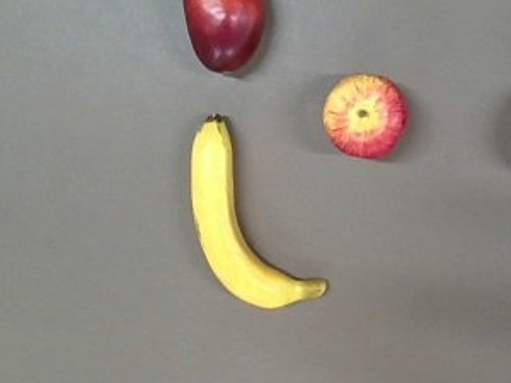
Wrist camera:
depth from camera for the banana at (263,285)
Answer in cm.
Depth: 60.6 centimeters.
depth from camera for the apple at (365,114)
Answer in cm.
Depth: 53.8 centimeters.
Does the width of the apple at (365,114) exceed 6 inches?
no
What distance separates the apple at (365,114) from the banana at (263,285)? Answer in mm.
Roughly 184 millimeters in a straight line.
